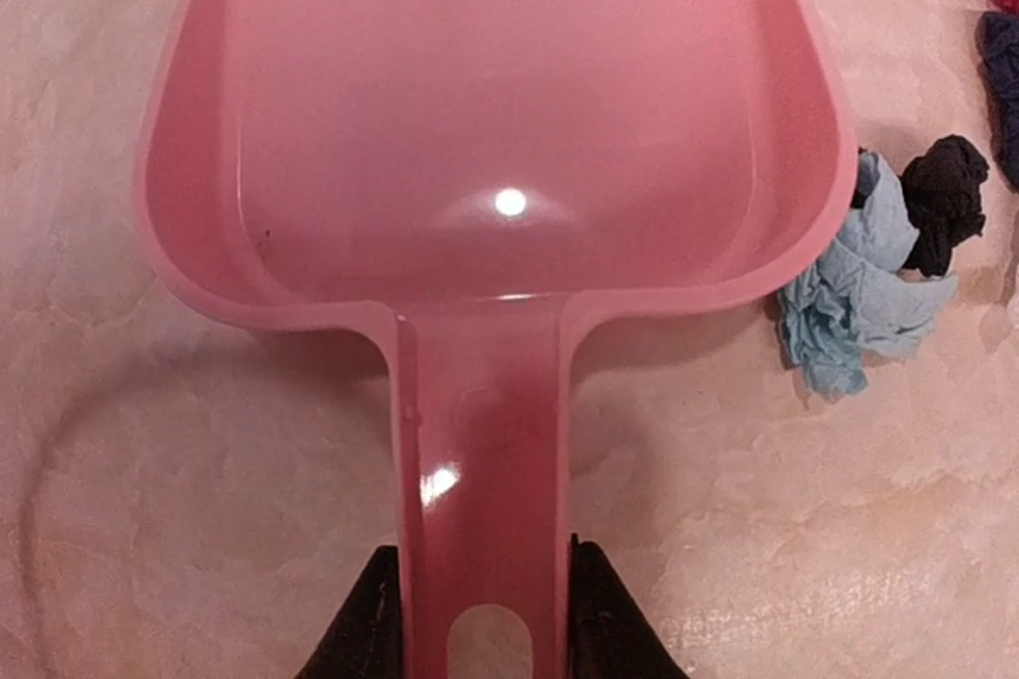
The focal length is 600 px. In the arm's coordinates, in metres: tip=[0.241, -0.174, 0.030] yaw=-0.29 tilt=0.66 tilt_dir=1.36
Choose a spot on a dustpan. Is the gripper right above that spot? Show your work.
Dustpan: at (468, 124)
Where the gripper would land: (486, 569)
Offset right in the image ≈ -0.004 m
Offset up in the image ≈ 0.089 m
Image right, in the arm's axes = (cos(yaw), sin(yaw)) = (cos(-0.29), sin(-0.29)) = (0.958, -0.286)
Image up, in the arm's axes = (-sin(yaw), cos(yaw)) = (0.286, 0.958)
Move = offset right * image right + offset up * image up = -0.004 * (0.958, -0.286) + 0.089 * (0.286, 0.958) = (0.022, 0.086) m
New position = tip + move = (0.241, -0.174) + (0.022, 0.086) = (0.263, -0.088) m
Distance to move = sqrt(0.022^2 + 0.086^2) = 0.089 m
Lined up (within 0.02 m)? 0.089 >= 0.02, so no
